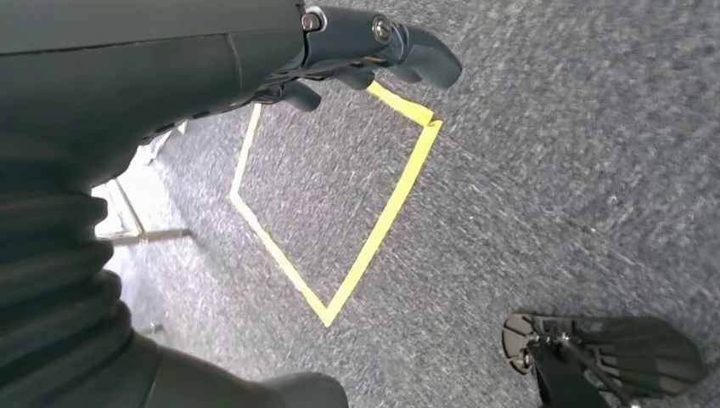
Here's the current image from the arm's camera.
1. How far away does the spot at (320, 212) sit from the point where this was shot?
Its depth is about 953 mm.
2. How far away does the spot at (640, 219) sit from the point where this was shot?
Its depth is about 499 mm.
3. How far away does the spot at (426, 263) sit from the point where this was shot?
Its depth is about 732 mm.
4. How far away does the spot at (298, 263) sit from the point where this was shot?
Its depth is about 1013 mm.
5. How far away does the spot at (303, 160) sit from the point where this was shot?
Its depth is about 1003 mm.
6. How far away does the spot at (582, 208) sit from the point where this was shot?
Its depth is about 546 mm.
